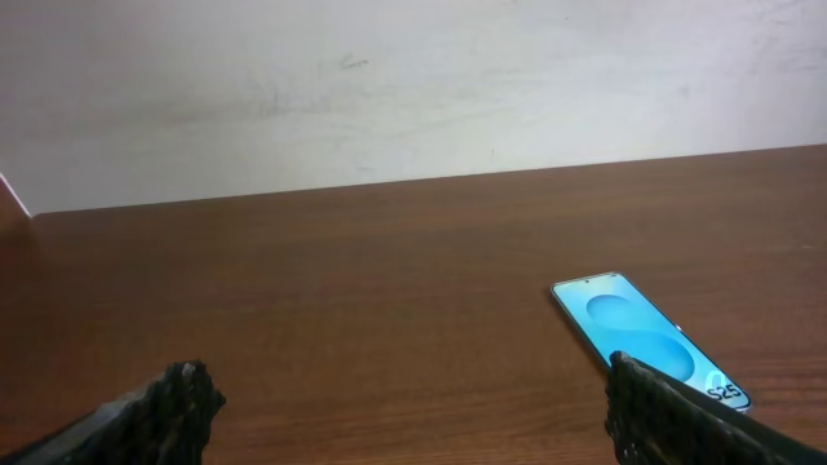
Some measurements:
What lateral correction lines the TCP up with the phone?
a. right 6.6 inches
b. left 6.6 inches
a

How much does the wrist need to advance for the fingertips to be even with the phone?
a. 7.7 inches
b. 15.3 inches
a

